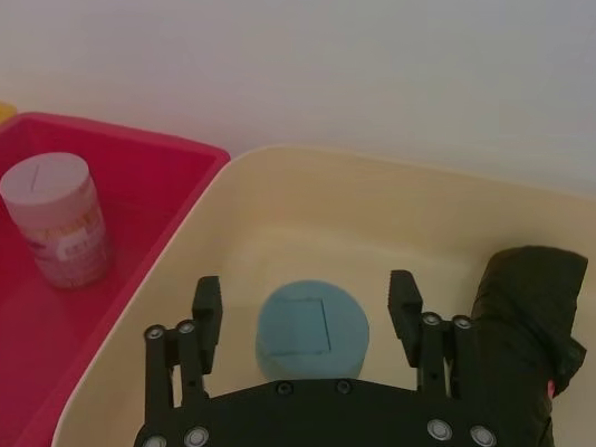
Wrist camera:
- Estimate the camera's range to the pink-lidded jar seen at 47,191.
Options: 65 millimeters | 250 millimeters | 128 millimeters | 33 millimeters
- 250 millimeters
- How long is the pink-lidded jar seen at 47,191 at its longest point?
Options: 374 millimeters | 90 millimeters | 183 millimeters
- 90 millimeters
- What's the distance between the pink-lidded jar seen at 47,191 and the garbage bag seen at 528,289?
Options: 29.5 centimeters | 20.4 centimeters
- 29.5 centimeters
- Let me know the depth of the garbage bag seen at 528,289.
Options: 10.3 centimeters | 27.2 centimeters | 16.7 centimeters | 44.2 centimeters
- 27.2 centimeters
